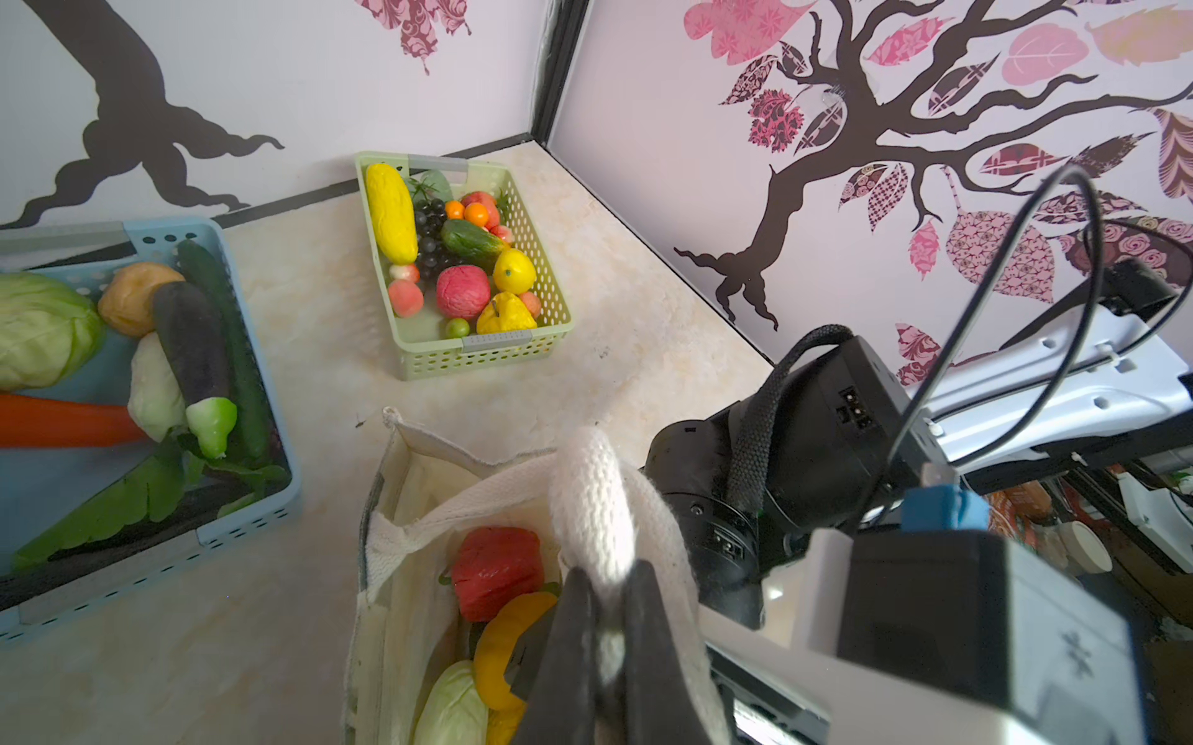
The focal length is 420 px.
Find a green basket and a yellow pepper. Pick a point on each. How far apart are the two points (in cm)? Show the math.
Green basket: pixel (432, 355), depth ≈ 45.6 cm
Yellow pepper: pixel (503, 316), depth ≈ 50.5 cm
Gap in the image plane ≈ 7.9 cm
Depth gap = 50.5 − 45.6 = 4.9 cm
Straight-line distance = √(gap in the image plane² + depth gap²) = √(7.9² + 4.9²) = 9.3 cm
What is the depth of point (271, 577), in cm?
35.3
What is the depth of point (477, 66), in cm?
70.0
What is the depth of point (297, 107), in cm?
52.6
